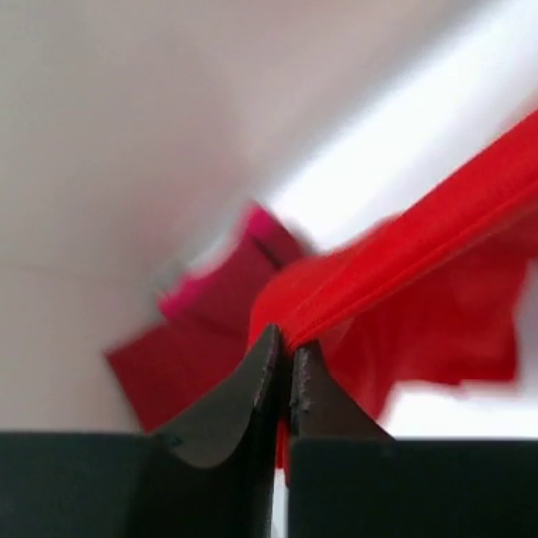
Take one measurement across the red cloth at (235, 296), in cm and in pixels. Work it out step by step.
Real size: about 25.7 cm
Opposite edges: (129, 400), (294, 239)
Size in pixels = sqrt((294 - 129)^2 + (400 - 239)^2) = 231 px
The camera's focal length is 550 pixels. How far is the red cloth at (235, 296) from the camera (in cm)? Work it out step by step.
Depth = focal length * real size / size in pixels = 550 * 25.7 / 231 = 61.2 cm
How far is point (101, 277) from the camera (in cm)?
69.9
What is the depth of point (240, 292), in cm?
59.1
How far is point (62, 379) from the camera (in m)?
0.57
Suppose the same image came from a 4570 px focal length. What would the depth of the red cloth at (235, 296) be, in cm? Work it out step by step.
Depth = focal length * real size / size in pixels = 4570 * 25.7 / 231 = 508.4 cm
